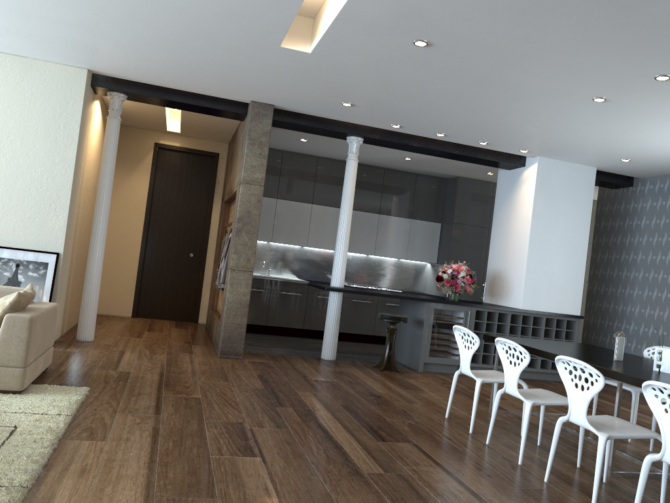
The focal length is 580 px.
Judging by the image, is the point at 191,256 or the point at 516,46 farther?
the point at 191,256

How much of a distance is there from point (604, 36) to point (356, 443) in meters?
3.29

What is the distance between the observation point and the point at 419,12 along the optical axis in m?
3.96

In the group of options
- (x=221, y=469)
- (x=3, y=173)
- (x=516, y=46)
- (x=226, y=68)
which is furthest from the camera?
(x=3, y=173)

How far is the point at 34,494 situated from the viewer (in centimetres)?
266

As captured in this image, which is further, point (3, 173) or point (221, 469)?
point (3, 173)

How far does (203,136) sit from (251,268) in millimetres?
3403

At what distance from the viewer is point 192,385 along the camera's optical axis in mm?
5155

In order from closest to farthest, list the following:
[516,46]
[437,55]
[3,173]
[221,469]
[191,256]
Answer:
[221,469] → [516,46] → [437,55] → [3,173] → [191,256]

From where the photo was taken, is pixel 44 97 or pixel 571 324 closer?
pixel 44 97

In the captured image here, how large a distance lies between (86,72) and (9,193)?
153cm

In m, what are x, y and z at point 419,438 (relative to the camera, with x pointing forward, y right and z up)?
(4.36, 0.64, -1.40)

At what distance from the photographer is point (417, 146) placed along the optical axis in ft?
25.0

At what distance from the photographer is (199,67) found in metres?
5.75

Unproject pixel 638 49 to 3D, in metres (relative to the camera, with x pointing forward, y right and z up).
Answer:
(4.13, 2.16, 1.44)

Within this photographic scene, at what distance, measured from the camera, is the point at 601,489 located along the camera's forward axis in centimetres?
370

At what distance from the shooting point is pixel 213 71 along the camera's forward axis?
19.1ft

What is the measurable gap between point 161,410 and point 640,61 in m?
4.39

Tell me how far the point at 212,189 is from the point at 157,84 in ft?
10.0

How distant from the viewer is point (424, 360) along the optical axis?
7414 millimetres

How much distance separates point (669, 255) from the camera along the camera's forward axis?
7.75 m

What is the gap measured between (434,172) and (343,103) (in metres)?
3.92

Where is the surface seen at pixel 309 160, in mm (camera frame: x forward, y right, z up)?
(9685, -431, 1513)
